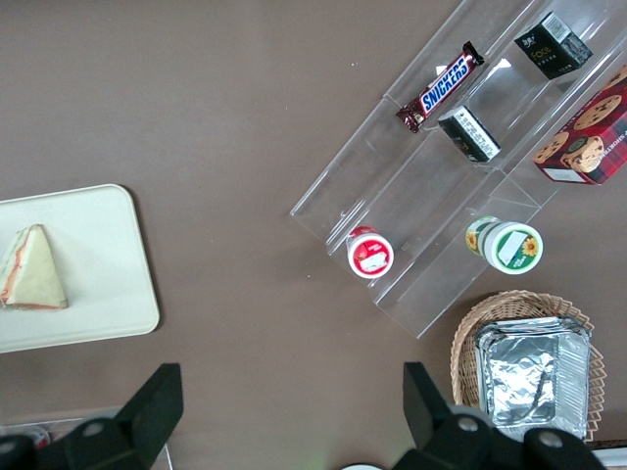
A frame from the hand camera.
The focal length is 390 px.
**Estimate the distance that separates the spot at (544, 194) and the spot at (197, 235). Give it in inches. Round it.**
It comes to 21in.

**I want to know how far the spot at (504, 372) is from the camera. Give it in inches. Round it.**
The camera is 23in from the spot at (504, 372).

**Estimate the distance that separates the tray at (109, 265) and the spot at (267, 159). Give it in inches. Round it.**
12in

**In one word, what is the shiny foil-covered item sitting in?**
Basket

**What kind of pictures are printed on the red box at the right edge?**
The red box has pictures of chocolate chip cookies on it.

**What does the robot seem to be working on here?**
Handling or arranging food items

